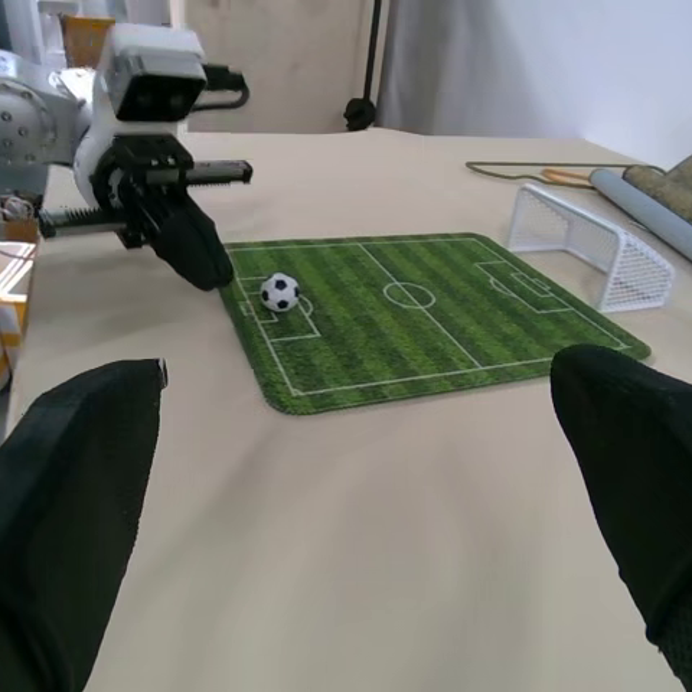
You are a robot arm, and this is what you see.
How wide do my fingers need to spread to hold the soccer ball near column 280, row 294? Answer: 2.1 cm
